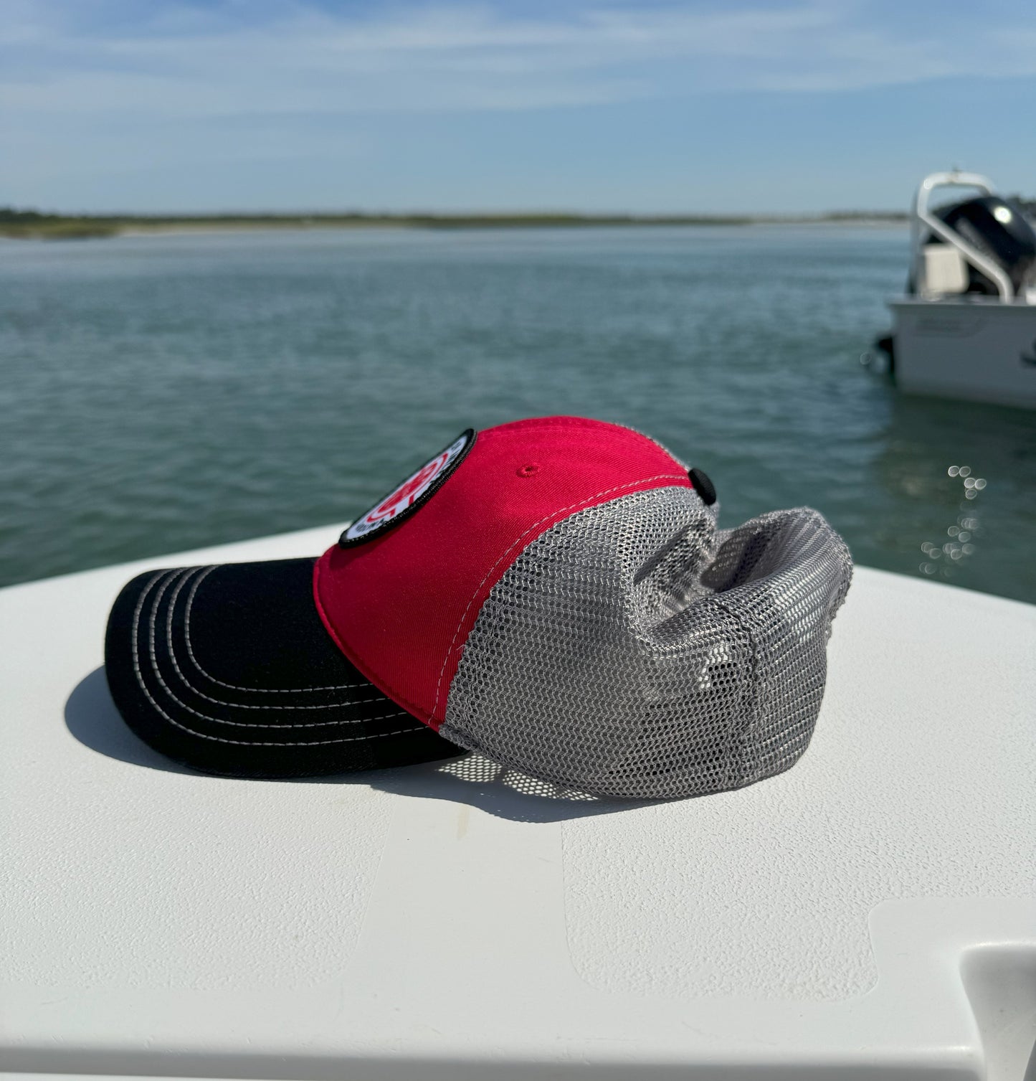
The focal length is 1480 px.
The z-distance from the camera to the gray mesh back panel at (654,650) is 486 millimetres.
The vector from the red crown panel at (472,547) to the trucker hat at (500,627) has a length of 29 millimetres.
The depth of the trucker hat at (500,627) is 492 millimetres.
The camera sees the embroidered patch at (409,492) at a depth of 547 millimetres.
